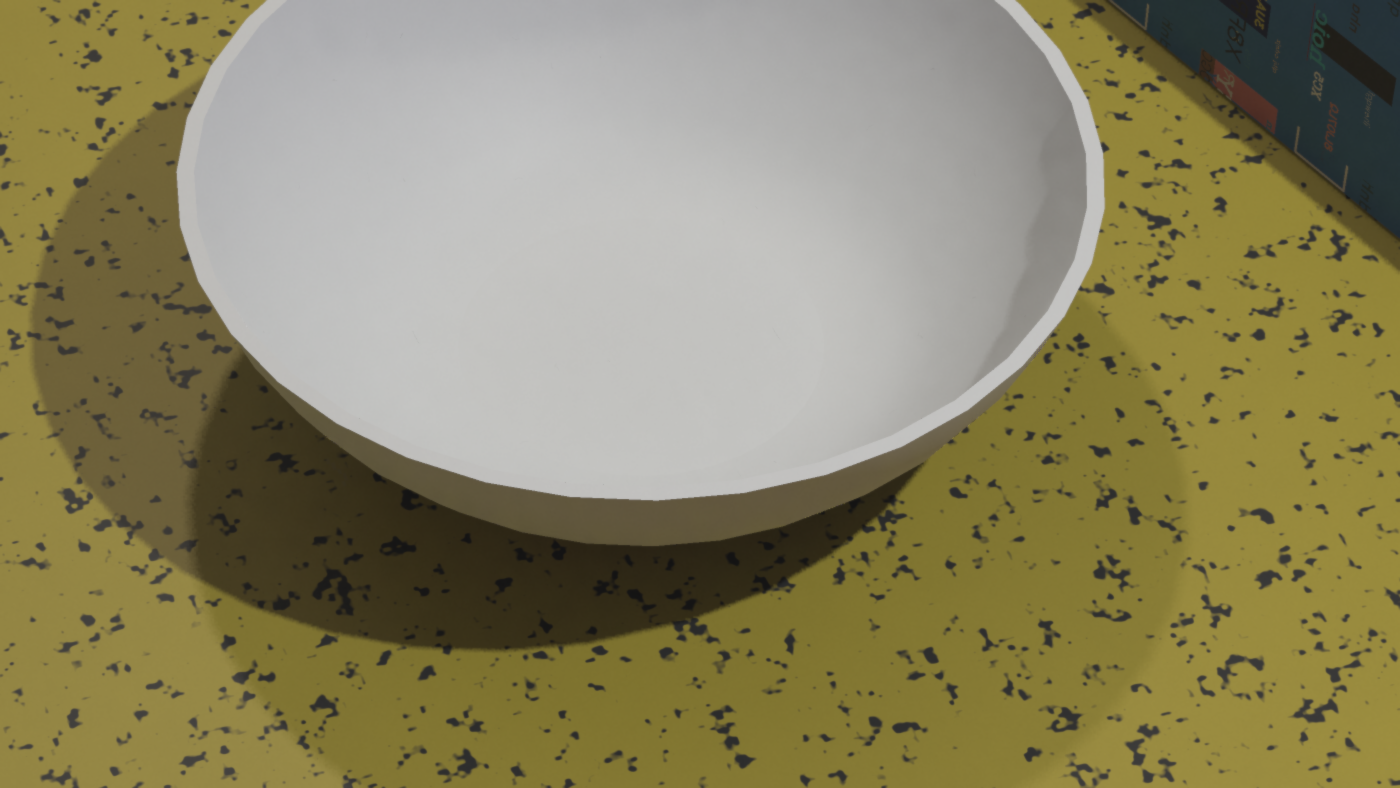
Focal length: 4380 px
Calculate the distance from the bowl seen at (641, 243) to the point at (949, 422).
11.1 centimetres

Can you tell how far the bowl seen at (641, 243) is from the camera?
81.5 centimetres

What's the distance from my viewpoint to the point at (1282, 53)?
82.9 centimetres

For this image, determine the depth of the point at (650, 159).
82.7 centimetres

How far into the scene is the point at (1060, 133), counting from the camera?
77.9 centimetres

Estimate, in the real 3D scene, the distance from the point at (1282, 53) to the point at (1060, 133).
7.0 centimetres

Give the depth of the point at (604, 454) relative to the camera.
77.7 centimetres

